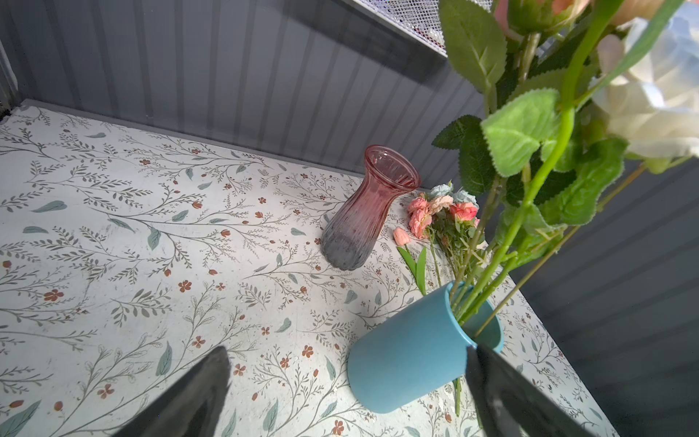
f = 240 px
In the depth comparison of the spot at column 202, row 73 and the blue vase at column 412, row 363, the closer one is the blue vase at column 412, row 363.
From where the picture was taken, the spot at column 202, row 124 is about 56.8 cm away.
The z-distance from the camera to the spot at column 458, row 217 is 64.8 cm.
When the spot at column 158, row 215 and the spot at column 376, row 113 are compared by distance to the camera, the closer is the spot at column 158, row 215.
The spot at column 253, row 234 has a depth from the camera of 45.3 cm.
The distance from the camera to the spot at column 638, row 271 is 55.1 cm.
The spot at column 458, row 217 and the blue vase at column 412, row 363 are 46.7 cm apart.
